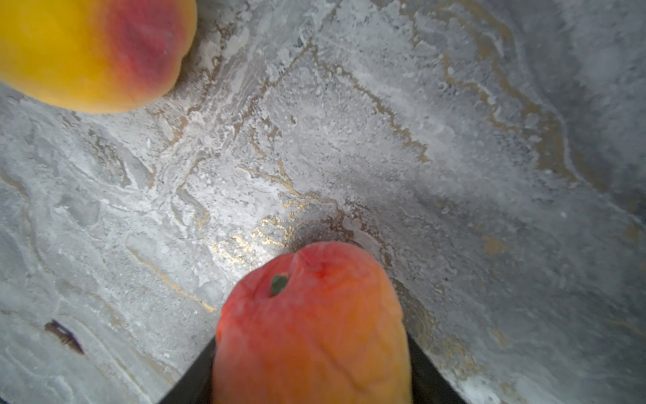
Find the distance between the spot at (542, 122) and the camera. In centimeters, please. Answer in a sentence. It's 9.2 centimetres away.
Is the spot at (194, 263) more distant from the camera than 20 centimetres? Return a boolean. False
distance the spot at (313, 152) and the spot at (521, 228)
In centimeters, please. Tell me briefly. Approximately 9.6 centimetres.
